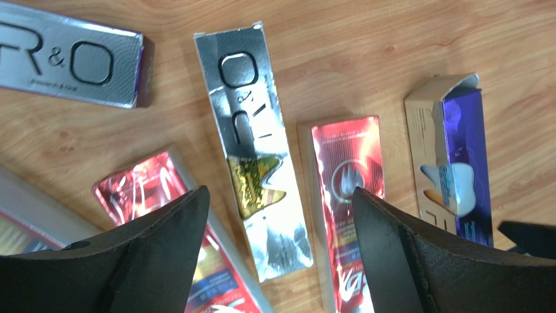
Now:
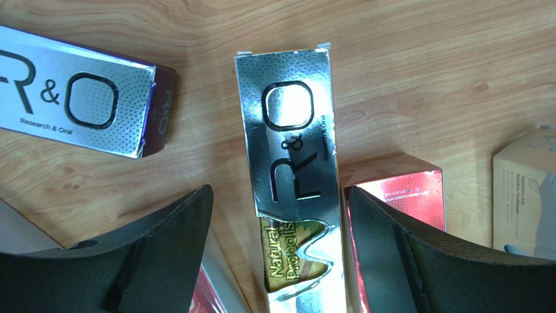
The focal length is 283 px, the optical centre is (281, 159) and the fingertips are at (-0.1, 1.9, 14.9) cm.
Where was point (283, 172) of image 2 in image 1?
[241, 121]
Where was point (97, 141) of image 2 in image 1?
[97, 95]
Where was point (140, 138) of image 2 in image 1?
[133, 91]
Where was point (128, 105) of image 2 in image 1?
[122, 66]
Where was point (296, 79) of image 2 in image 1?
[242, 50]
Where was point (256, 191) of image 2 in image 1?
[223, 138]
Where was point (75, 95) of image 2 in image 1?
[78, 59]
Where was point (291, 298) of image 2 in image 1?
[262, 223]
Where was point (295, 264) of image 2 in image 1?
[261, 194]
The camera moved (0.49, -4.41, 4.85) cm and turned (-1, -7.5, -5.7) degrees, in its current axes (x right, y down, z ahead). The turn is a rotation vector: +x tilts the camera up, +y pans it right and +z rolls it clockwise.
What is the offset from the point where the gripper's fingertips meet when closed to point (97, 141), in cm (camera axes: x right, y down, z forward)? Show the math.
In image 1: (97, 95)
Lens distortion: small
Without the rotation = (97, 95) rotated by (1, 7.5, 5.7) degrees = (152, 79)
Shift in y = 79 - 141 = -62 px
Pixels from centre = 79 - 159 = -80 px
Depth = (focal length * move down - pixels from centre * move ahead) / shift = (283 * (-4.41) - (-80) * 4.85) / (-62) = (-1248.03 - (-388)) / (-62) = -860.03 / (-62) = 13.9 cm
Right of the camera: about -9.2 cm
Down from the camera: about -0.9 cm
From the fingertips = (right, down, depth) - fingertips = (-9.2, -0.9, 13.9) - (-0.1, 1.9, 14.9) = (-9.1, -2.8, -1.0) cm
Between the fingers? no
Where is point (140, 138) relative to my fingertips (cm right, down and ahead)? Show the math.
In image 1: (133, 91)
Lens distortion: small
Without the rotation = (133, 91) rotated by (1, 7.5, 5.7) degrees = (184, 78)
Shift in y = 78 - 138 = -60 px
Pixels from centre = 78 - 159 = -81 px
Depth = (focal length * move down - pixels from centre * move ahead) / shift = (283 * (-4.41) - (-81) * 4.85) / (-60) = (-1248.03 - (-392.85)) / (-60) = -855.18 / (-60) = 14.3 cm
Right of the camera = (x - centre x) * depth / focal length = (140 - 281) * 14.3 / 283 = -7.1 cm
Down from the camera = (y - centre y) * depth / focal length = (138 - 159) * 14.3 / 283 = -1.1 cm
From the fingertips = (right, down, depth) - fingertips = (-7.1, -1.1, 14.3) - (-0.1, 1.9, 14.9) = (-7.0, -3.0, -0.6) cm
Between the fingers? no
